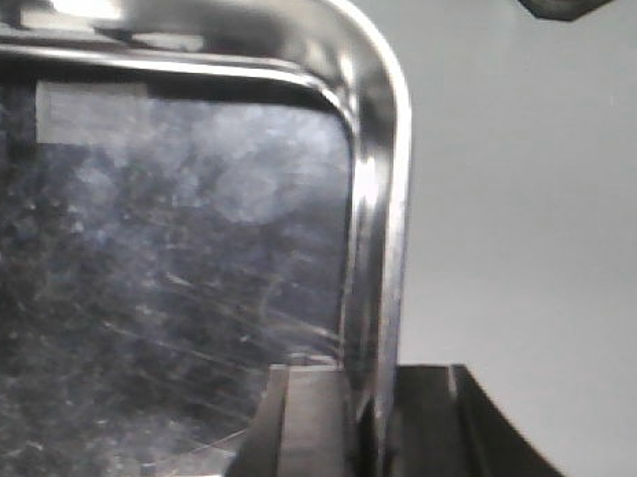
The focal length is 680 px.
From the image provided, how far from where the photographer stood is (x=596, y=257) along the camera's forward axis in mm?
1232

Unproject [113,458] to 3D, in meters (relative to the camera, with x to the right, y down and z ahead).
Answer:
(-0.044, 0.047, 0.151)

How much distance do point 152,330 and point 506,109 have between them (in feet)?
4.43

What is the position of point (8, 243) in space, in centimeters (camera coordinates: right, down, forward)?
(-7.2, 0.1, 16.5)

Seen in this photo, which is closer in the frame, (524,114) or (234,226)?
(234,226)

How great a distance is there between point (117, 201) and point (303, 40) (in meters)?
0.06

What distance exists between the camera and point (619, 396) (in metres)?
1.12

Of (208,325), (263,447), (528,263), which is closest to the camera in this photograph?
(263,447)

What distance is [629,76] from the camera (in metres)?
1.38

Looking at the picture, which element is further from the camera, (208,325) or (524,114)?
(524,114)

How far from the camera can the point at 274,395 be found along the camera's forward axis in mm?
109

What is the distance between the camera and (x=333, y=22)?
17.1 centimetres

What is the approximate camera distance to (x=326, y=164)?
0.551ft

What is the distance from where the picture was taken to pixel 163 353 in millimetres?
154

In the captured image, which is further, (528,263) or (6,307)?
(528,263)

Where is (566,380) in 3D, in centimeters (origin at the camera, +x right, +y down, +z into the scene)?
(41.9, 24.0, 114.9)

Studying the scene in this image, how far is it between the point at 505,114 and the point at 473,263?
342 mm

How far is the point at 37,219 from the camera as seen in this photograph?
16.3 cm

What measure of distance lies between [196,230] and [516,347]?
111.1 cm

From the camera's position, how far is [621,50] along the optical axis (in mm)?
1417

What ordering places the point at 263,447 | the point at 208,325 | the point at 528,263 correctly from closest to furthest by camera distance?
the point at 263,447 < the point at 208,325 < the point at 528,263

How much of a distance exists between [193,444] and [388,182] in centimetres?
7.3
